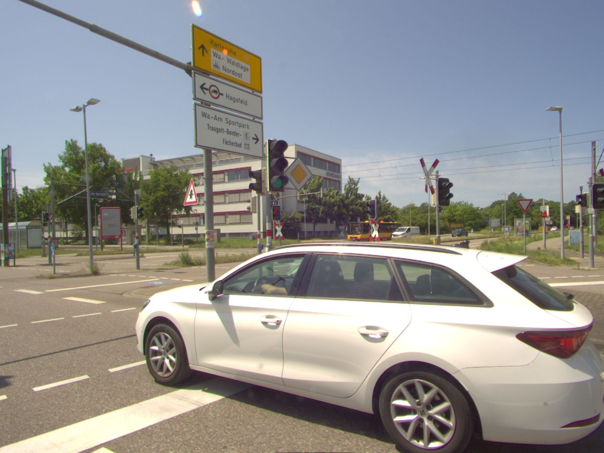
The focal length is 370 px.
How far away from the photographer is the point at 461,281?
114 inches

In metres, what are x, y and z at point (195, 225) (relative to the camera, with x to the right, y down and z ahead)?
(-17.63, -0.07, 62.38)

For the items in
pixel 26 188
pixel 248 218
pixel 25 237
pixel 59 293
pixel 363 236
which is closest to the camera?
pixel 59 293

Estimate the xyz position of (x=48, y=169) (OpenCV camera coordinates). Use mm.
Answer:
(-37709, -8117, 56813)

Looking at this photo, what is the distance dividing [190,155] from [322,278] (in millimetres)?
69681

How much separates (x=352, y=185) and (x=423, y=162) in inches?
2143

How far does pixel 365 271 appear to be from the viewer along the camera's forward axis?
3.67 metres

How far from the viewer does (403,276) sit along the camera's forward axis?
281cm

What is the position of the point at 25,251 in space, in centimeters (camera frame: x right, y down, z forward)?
(-2493, 218, 3440)

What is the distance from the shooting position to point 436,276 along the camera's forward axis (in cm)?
276

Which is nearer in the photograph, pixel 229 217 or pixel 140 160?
pixel 229 217

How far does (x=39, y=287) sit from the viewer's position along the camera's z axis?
11.9 meters

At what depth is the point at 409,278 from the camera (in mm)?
2694

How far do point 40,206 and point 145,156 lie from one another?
19.4 meters

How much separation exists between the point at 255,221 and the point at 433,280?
178 feet

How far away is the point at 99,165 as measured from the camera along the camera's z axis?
185ft

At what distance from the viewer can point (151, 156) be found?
72.7 meters

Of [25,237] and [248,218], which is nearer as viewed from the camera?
[25,237]

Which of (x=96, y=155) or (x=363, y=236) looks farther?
(x=96, y=155)

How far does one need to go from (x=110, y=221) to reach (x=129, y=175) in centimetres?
3524

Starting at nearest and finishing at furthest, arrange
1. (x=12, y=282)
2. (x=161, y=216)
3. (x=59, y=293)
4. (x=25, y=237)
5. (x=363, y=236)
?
(x=59, y=293)
(x=12, y=282)
(x=25, y=237)
(x=161, y=216)
(x=363, y=236)

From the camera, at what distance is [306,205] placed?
63.2 meters

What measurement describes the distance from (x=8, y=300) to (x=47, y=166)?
57.0m
